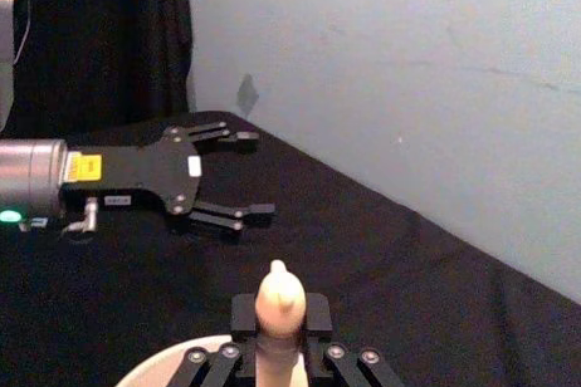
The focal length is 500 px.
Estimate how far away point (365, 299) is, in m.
0.425
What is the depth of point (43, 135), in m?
0.927
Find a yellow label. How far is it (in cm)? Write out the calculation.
Pixel: (84, 167)
Edges: (68, 167), (101, 167)
Size in pixels = 101 - 68 = 33 px
Physical size ≈ 2.2 cm
Distance from the camera = focal length * physical size / size in pixels = 500 * 2.2 / 33 = 33.3 cm
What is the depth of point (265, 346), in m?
0.151
